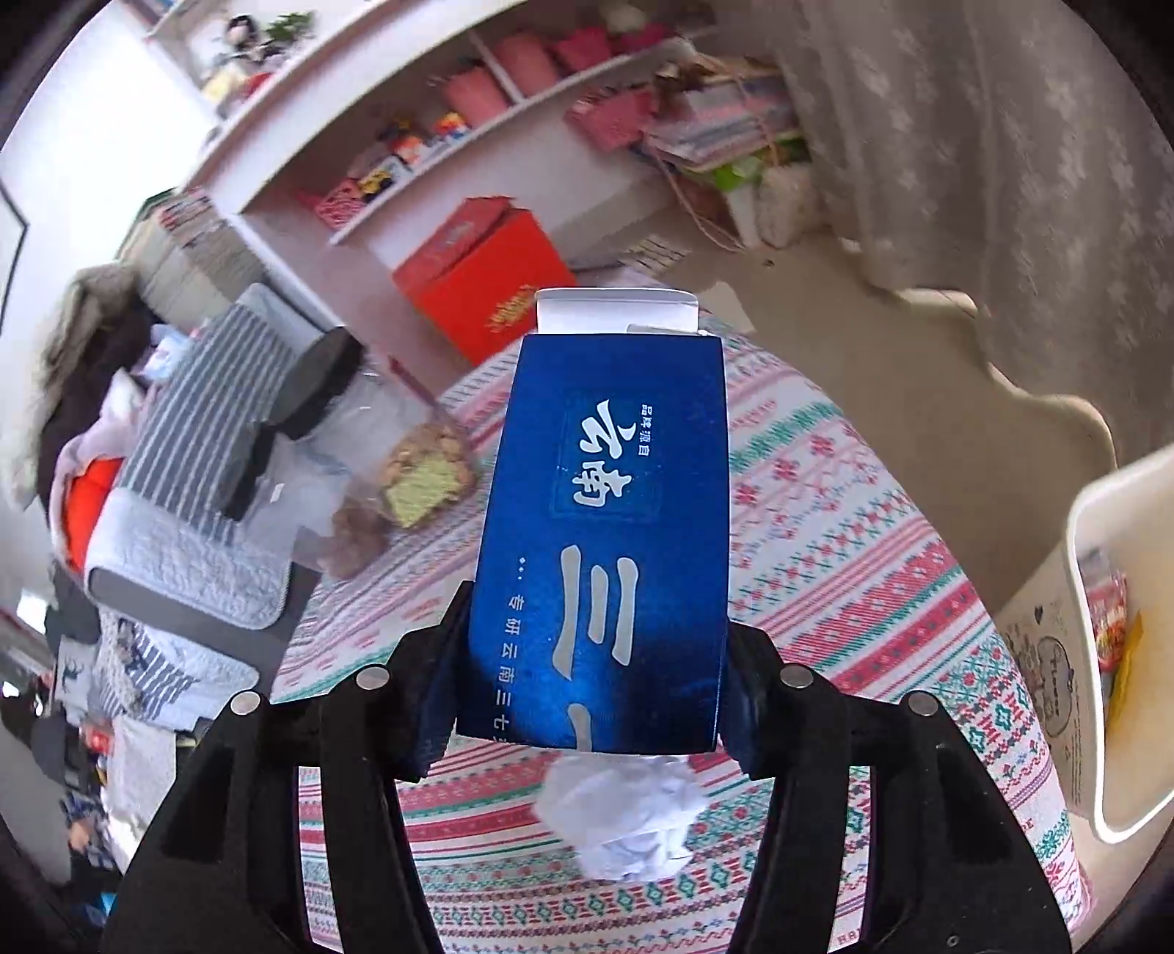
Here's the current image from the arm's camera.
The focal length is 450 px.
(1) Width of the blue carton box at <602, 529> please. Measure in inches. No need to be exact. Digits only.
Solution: 2
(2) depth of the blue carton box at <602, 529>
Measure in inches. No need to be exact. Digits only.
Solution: 4
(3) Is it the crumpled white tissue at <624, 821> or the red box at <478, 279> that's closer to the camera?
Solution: crumpled white tissue
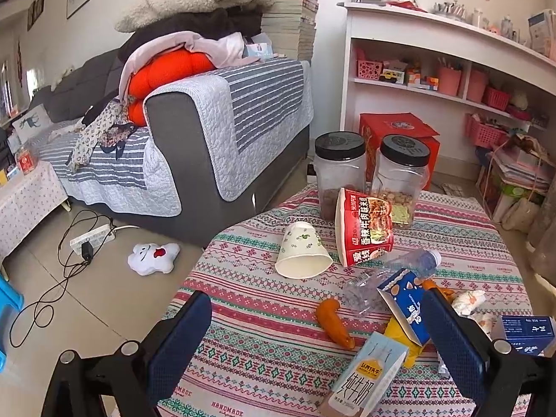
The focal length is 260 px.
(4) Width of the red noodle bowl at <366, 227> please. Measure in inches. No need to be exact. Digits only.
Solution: 4
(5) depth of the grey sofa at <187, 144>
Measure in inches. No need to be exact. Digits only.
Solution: 21
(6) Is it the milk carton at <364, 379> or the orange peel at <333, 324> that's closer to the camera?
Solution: milk carton
